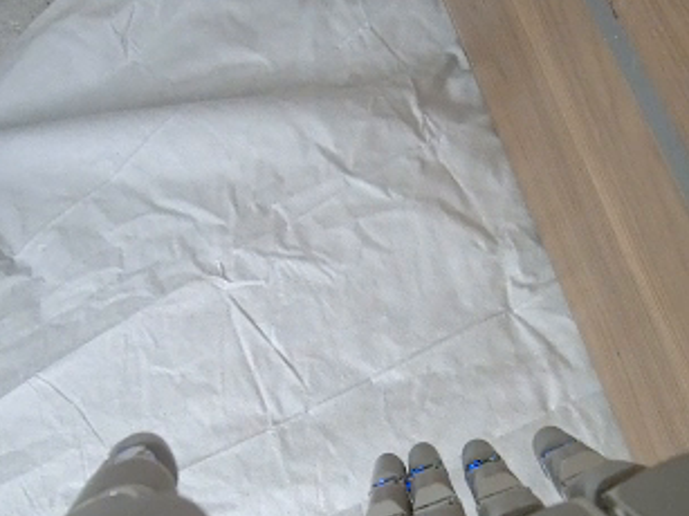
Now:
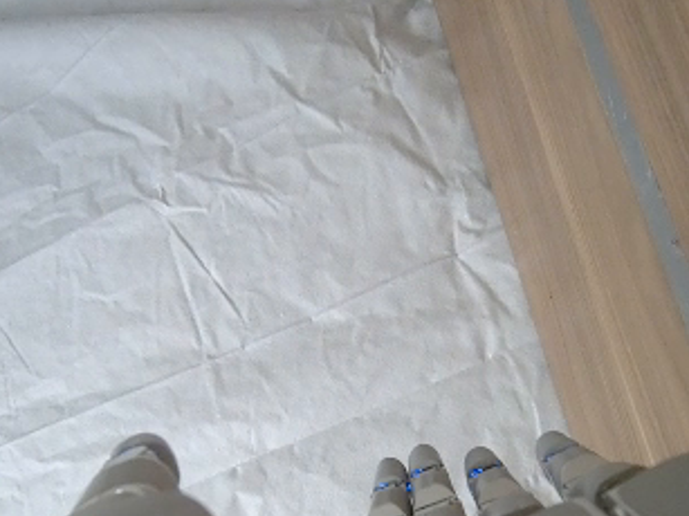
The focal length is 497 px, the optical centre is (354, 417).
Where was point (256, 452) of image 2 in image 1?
[326, 513]
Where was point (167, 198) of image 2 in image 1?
[226, 274]
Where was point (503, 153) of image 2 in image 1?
[558, 216]
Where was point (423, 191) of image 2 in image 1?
[473, 251]
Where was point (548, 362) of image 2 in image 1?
[615, 412]
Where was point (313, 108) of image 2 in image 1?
[361, 180]
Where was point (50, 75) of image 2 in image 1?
[110, 165]
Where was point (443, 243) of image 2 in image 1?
[497, 299]
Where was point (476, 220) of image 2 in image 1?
[529, 275]
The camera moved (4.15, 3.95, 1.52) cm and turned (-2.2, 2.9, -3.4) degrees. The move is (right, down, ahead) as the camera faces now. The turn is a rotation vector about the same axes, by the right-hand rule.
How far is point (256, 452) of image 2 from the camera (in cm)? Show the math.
Same point in image 1: (326, 513)
Lens distortion: small, but non-square pixels can throw off triangulation
Depth by eye ≈ 53.6 cm
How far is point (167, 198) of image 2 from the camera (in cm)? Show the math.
Same point in image 1: (226, 274)
Lens distortion: small, but non-square pixels can throw off triangulation
Depth by eye ≈ 58.5 cm
